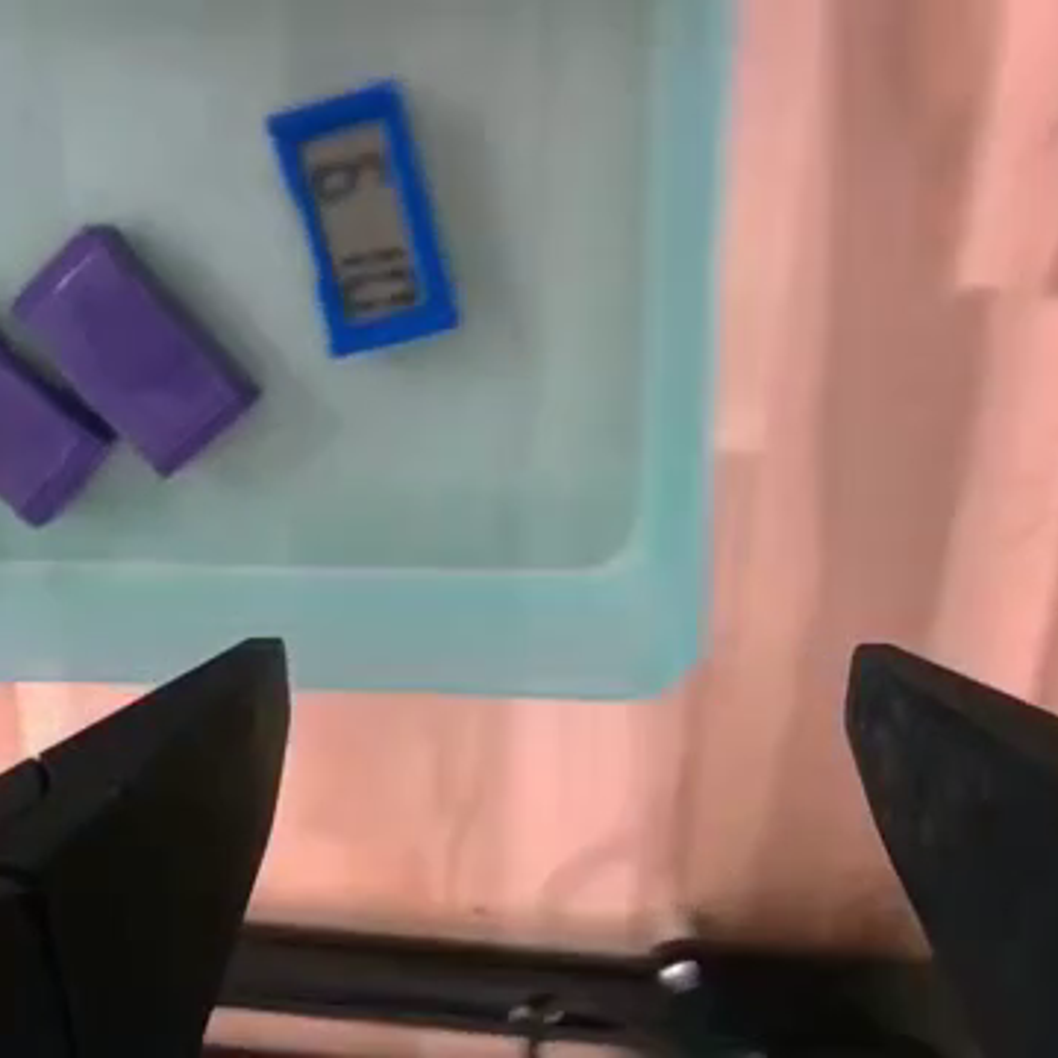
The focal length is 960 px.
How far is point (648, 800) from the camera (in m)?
0.299
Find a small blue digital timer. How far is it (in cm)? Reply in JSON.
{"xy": [345, 136], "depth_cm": 23.6}
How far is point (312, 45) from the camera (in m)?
0.243
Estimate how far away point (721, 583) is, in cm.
27.7
